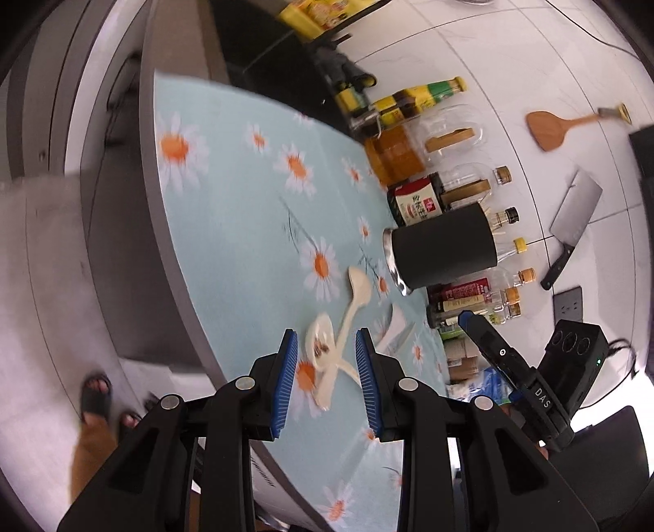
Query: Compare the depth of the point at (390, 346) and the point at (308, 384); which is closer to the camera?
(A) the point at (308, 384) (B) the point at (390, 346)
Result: A
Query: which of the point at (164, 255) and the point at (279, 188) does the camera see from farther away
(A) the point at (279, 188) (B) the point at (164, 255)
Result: A
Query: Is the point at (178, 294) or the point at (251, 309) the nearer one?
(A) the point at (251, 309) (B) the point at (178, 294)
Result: B
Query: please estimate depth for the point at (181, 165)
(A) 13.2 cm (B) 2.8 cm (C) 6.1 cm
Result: A
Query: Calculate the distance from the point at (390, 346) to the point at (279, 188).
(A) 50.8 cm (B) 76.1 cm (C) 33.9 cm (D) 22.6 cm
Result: D
